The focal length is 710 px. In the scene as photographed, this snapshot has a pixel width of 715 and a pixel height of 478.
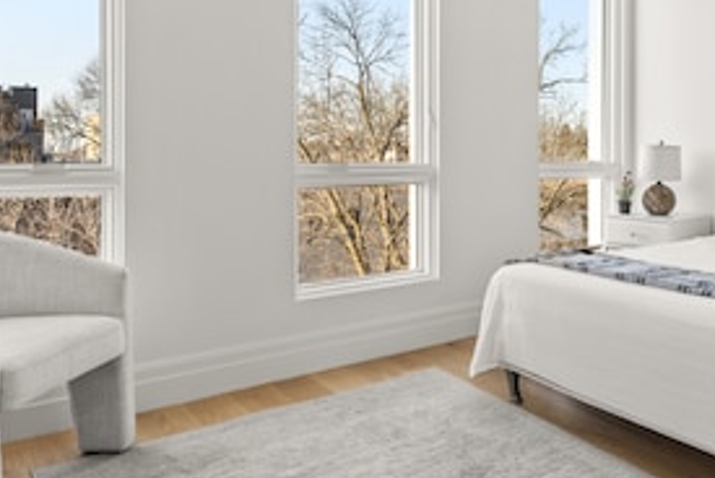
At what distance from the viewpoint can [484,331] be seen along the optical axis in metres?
2.99

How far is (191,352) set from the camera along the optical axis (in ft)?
10.8

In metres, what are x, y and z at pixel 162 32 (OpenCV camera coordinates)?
(-0.79, -0.89, 3.11)

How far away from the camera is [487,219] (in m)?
4.16

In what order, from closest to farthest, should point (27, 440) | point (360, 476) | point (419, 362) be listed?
point (360, 476) → point (27, 440) → point (419, 362)

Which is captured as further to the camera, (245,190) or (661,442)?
(245,190)

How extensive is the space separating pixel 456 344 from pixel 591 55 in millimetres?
2244

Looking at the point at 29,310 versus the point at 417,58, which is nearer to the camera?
the point at 29,310

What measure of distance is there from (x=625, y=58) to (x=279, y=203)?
275cm

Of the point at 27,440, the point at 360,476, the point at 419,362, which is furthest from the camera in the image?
the point at 419,362

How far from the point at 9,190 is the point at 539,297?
81.2 inches

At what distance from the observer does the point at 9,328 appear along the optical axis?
8.16 feet

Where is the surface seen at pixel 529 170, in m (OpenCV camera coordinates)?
(1.09, -0.44, 4.29)

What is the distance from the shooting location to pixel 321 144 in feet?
12.1

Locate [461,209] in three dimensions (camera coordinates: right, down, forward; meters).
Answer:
(0.62, -0.18, 4.04)

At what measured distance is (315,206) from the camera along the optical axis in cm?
370

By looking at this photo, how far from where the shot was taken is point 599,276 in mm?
2597

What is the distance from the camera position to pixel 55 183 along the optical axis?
3.01m

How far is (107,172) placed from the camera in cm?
308

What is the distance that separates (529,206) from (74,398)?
269cm

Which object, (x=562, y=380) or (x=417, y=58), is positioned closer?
(x=562, y=380)

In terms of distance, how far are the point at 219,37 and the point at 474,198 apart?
168 centimetres

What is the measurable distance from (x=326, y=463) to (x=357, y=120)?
1.87 m
